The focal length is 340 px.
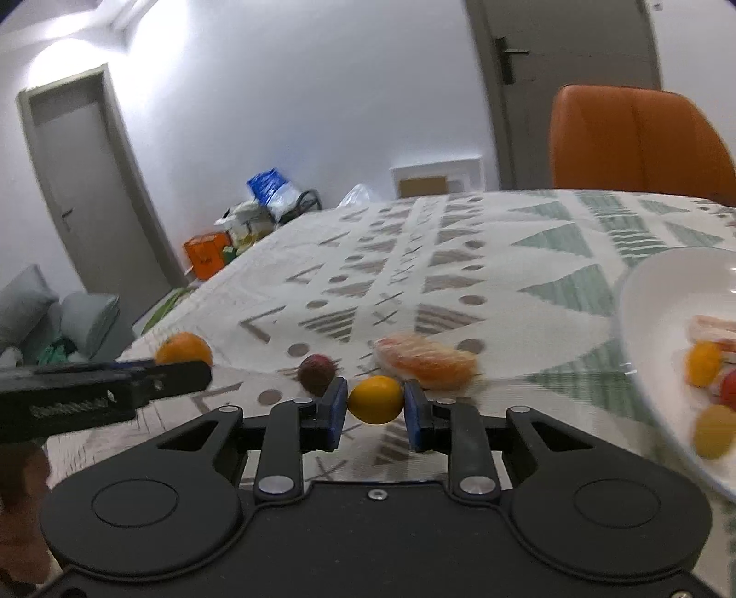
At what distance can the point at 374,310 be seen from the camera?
0.26 m

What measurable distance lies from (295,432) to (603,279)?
0.825 ft

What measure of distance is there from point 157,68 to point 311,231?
8.108ft

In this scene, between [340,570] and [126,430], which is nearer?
[340,570]

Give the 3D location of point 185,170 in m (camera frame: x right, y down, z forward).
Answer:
(-1.407, -0.973, 2.085)

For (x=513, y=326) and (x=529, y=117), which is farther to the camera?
(x=529, y=117)

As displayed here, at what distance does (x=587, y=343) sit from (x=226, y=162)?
229.3cm

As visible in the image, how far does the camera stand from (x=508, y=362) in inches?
7.50

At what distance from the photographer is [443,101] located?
1.38 metres

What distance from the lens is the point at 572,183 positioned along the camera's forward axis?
1.707ft

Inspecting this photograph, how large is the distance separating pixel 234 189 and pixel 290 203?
581 millimetres

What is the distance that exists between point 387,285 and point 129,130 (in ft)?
9.18

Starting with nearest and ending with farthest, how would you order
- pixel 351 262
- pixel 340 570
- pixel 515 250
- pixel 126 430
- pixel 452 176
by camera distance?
pixel 340 570
pixel 126 430
pixel 515 250
pixel 351 262
pixel 452 176

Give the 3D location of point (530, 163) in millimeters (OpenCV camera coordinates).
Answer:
(712, -659, 1402)

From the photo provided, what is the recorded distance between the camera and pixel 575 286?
0.753 feet

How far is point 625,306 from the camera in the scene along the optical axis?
0.15 m

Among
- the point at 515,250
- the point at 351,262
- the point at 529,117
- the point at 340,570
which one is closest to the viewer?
the point at 340,570

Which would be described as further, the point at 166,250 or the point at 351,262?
the point at 166,250

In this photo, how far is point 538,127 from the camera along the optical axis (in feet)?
4.24

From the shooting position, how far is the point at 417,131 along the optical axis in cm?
150.9

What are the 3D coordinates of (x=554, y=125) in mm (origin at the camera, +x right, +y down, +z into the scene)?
(331, -334, 520)

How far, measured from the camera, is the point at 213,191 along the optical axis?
83.18 inches

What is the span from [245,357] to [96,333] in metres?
1.40
